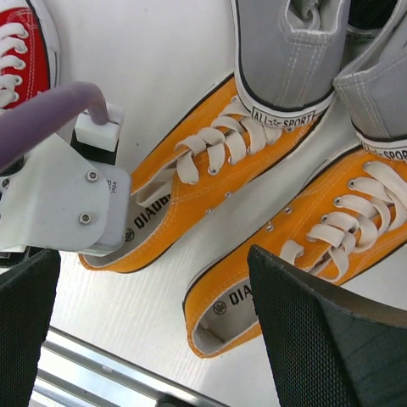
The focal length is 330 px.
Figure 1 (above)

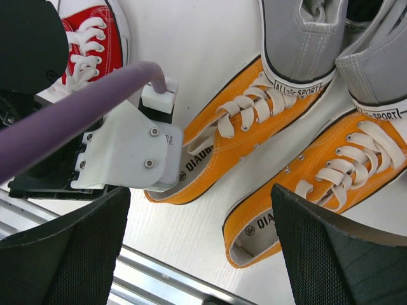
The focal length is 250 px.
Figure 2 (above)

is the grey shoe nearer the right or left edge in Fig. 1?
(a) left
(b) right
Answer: b
